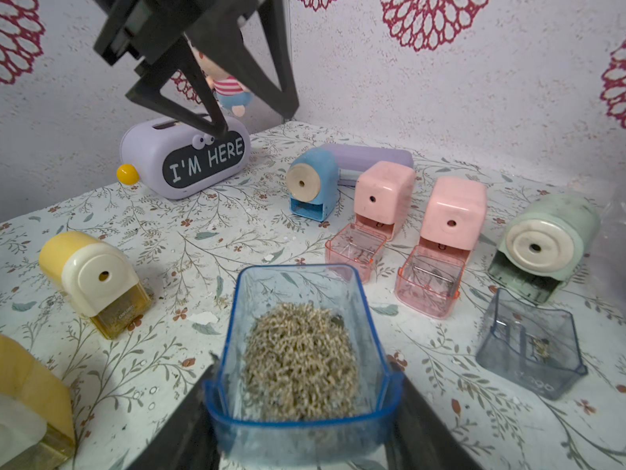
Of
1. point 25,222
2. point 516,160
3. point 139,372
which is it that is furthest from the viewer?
point 516,160

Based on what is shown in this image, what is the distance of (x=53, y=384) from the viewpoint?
189 millimetres

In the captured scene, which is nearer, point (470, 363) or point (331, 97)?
point (470, 363)

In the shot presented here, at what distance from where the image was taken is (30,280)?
1.001 ft

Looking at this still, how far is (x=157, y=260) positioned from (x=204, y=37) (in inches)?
10.68

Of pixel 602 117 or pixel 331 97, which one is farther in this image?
pixel 331 97

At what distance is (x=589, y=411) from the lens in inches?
8.04

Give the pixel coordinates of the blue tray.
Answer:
[295,433]

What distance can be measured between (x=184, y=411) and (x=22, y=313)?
0.34 m

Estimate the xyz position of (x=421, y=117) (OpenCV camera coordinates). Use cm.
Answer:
(23.7, -24.3, 58.9)

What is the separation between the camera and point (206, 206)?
1.400 feet

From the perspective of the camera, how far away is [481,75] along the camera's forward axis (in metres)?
0.49

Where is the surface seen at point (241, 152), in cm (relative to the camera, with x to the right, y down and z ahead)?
(-13.7, -14.6, 49.8)

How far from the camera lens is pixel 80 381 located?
0.714 ft

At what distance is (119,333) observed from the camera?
0.824ft

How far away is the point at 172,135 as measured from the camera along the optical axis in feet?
1.29

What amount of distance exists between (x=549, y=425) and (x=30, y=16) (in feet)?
2.56

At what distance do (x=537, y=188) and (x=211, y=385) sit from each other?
549mm
